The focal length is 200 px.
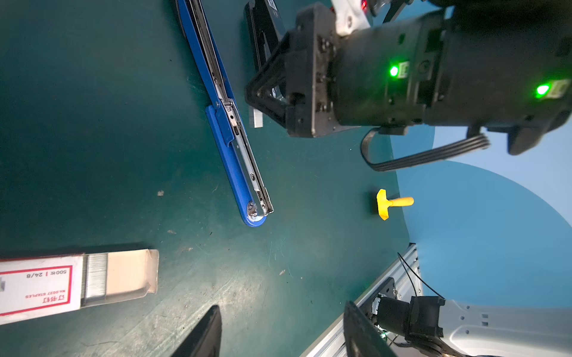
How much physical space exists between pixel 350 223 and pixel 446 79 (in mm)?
351

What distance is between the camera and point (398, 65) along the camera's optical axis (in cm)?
10.6

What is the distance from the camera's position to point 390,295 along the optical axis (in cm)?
49.1

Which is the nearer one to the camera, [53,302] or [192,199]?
[53,302]

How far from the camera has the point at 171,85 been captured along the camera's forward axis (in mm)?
220

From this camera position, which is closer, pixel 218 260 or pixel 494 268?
pixel 218 260

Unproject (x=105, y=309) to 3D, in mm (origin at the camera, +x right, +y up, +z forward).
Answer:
(-151, -93, 171)

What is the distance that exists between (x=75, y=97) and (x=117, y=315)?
17.9cm

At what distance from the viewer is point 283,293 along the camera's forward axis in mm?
293

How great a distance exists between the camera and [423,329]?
33.7 cm

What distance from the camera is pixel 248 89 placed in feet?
0.590

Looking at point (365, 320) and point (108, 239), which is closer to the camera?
point (365, 320)

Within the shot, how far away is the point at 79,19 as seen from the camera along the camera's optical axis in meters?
0.176

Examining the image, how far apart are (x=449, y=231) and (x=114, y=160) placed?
0.749 m

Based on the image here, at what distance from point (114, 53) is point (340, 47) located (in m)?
0.210

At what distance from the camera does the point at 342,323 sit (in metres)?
0.374

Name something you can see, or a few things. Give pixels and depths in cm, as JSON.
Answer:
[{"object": "blue stapler", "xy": [235, 142], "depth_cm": 23.5}, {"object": "black stapler", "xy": [263, 31], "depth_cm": 27.6}]

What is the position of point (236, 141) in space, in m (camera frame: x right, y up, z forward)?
(-0.054, 0.056, 0.235)
